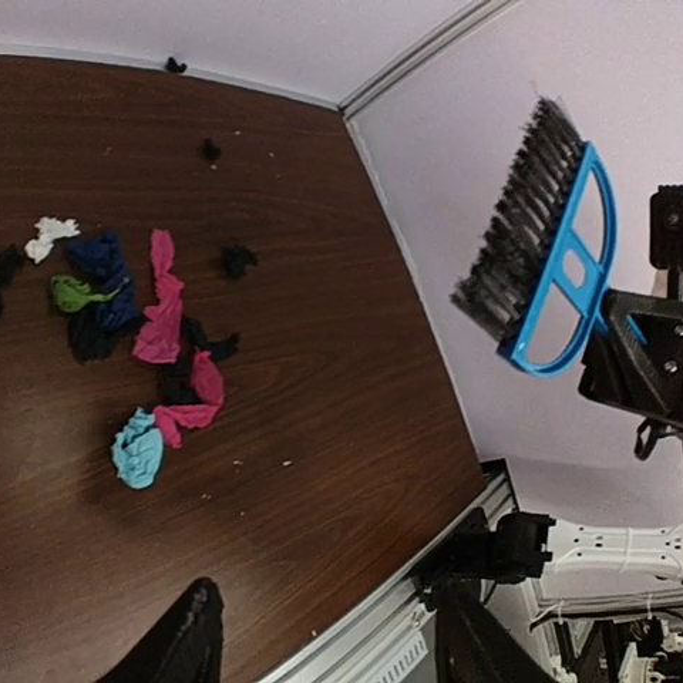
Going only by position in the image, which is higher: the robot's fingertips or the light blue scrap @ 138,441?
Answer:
In the image, the light blue scrap @ 138,441 appears higher than the robot's fingertips.
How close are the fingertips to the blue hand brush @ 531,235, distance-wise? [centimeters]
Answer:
roughly 14.3 cm
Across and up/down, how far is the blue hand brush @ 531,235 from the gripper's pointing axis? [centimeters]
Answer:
The in-plane displacement from the gripper axis to the blue hand brush @ 531,235 amounts to 7.5 cm to the right and 6.0 cm up.
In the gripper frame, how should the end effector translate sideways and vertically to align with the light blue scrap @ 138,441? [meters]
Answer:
Move the gripper 0.156 m to the left and 0.131 m down.
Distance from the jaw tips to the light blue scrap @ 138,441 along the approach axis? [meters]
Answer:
Approx. 0.245 m.
